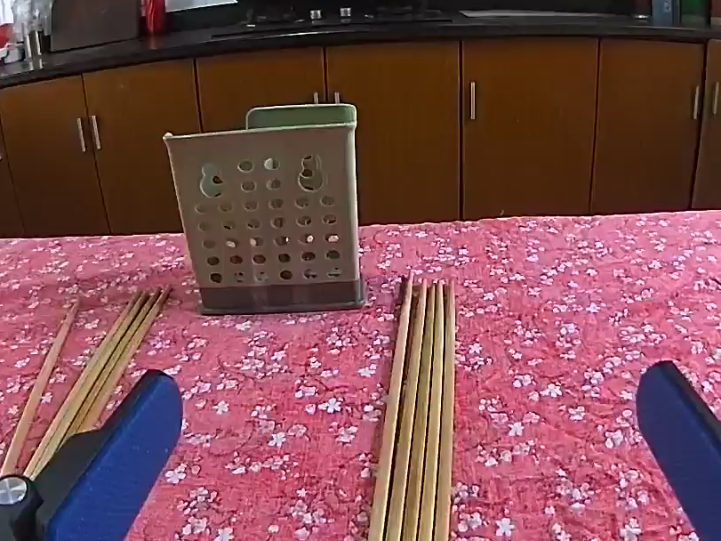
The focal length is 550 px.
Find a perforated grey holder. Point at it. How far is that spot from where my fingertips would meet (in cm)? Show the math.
Where the fingertips would meet: pixel (414, 365), depth ≈ 12.9 cm
Perforated grey holder: pixel (266, 195), depth ≈ 37.3 cm
Ahead = object depth − fingertip depth = 37.3 − 12.9 = 24.4 cm
Right of the fingertips ≈ -10.1 cm
Down from the fingertips ≈ -4.9 cm
Distance = √(ahead² + right² + down²) = √(24.4² + (-10.1)² + (-4.9)²) = 26.9 cm
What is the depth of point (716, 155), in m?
1.66
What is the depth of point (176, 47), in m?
1.44
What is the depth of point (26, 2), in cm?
173.3
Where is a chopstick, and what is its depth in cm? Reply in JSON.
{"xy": [409, 287], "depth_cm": 43.2}
